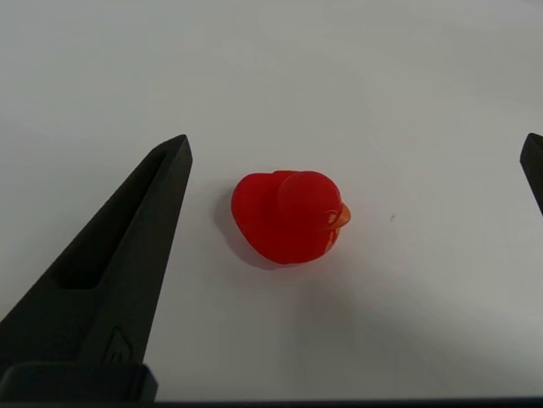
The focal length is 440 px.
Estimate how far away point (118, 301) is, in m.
0.076
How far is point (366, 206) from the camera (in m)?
0.224
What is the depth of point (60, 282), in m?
0.075
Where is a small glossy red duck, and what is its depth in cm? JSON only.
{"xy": [290, 212], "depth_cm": 18.2}
